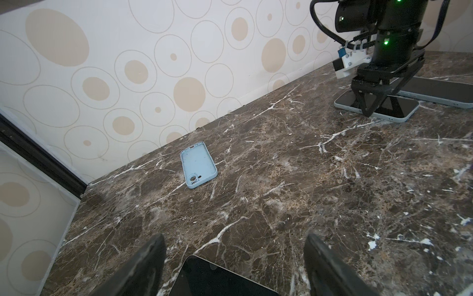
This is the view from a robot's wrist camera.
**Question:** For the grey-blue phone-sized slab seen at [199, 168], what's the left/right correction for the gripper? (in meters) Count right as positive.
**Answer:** -0.081

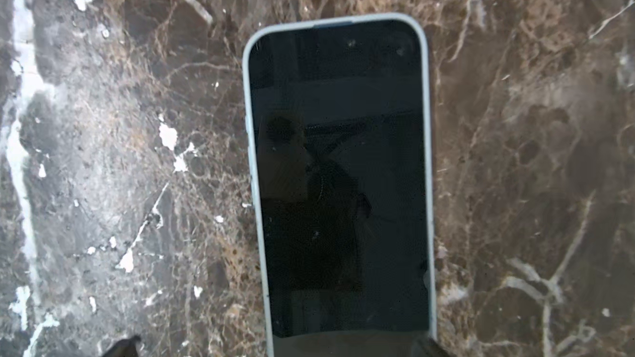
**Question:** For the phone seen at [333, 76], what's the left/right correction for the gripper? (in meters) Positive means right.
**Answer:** 0.027

